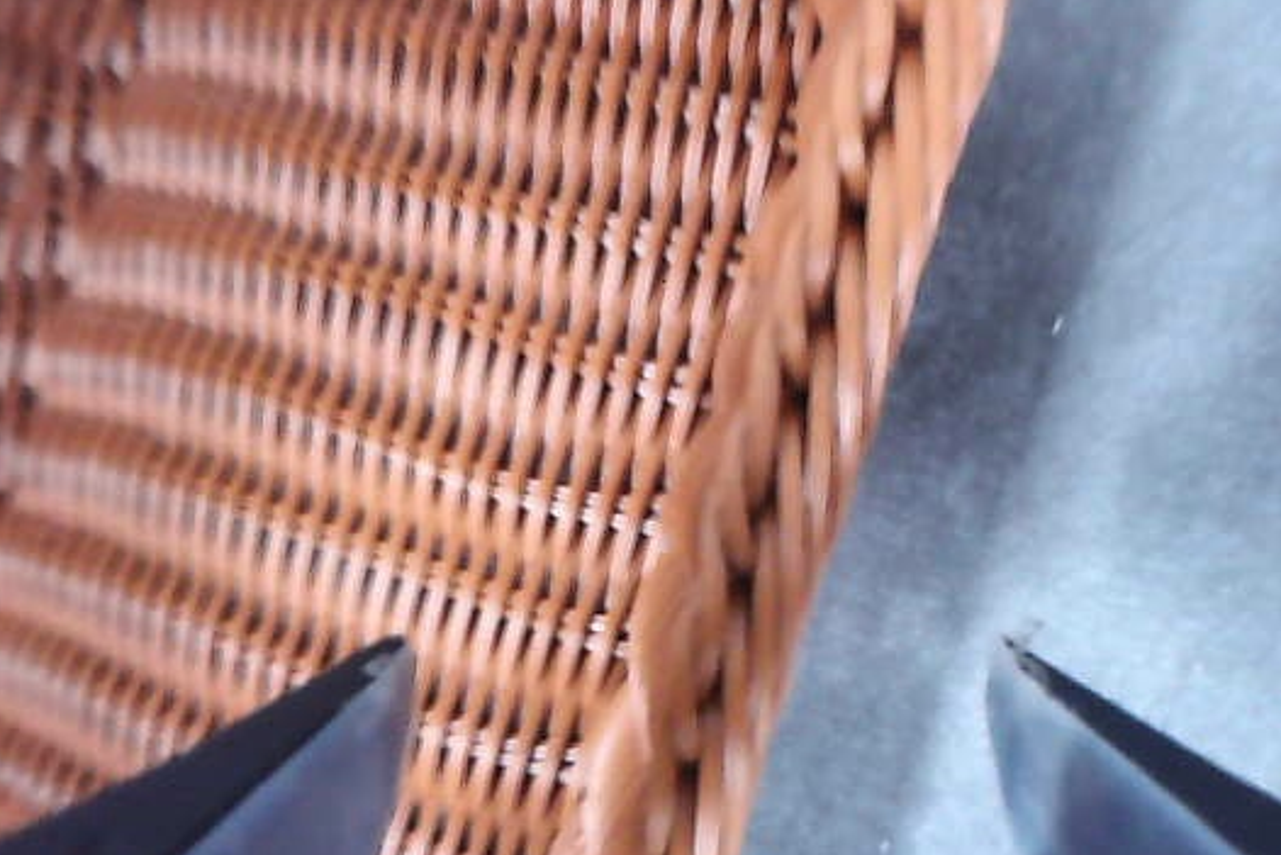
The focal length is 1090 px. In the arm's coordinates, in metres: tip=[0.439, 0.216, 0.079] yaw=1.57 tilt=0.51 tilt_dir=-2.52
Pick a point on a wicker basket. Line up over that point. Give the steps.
Wicker basket: at (427, 249)
Where the gripper would land: (729, 715)
Offset right in the picture ≈ -0.069 m
Offset up in the picture ≈ 0.067 m
Picture right, in the arm's axes = (cos(yaw), sin(yaw)) = (cos(1.57), sin(1.57)) = (0.001, 1.000)
Picture up, in the arm's axes = (-sin(yaw), cos(yaw)) = (-1.000, 0.001)
Move = offset right × picture right + offset up × picture up = -0.069 × (0.001, 1.000) + 0.067 × (-1.000, 0.001) = (-0.067, -0.069) m
Target = tip + move = (0.439, 0.216) + (-0.067, -0.069) = (0.372, 0.147) m
Length of the move = √((-0.067)² + (-0.069)²) = 0.096 m
Lined up already (within 0.02 m)? 0.096 ≥ 0.02, so no
